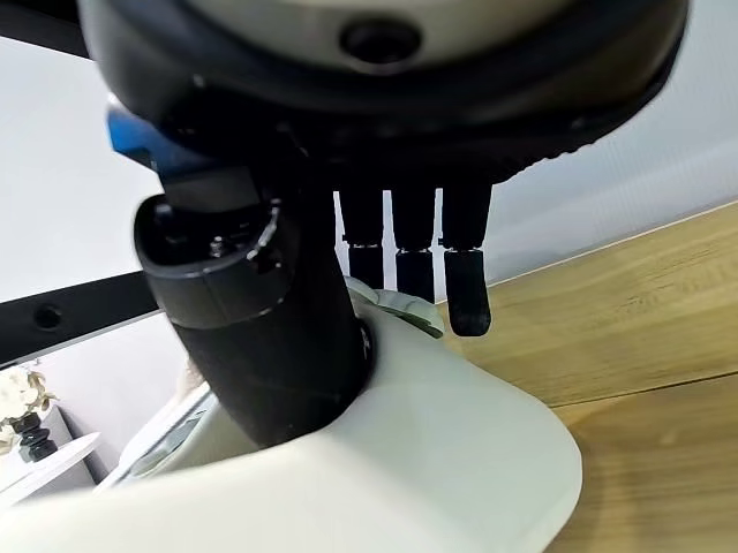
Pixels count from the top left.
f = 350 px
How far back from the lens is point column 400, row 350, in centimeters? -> 9.0cm
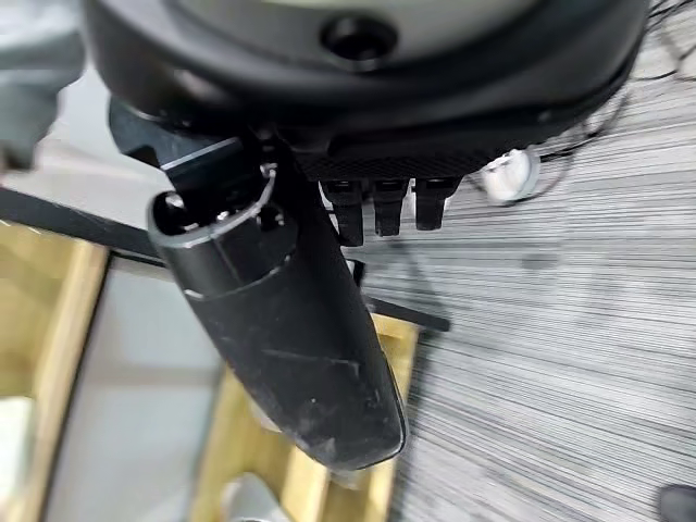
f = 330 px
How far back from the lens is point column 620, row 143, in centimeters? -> 57.8cm
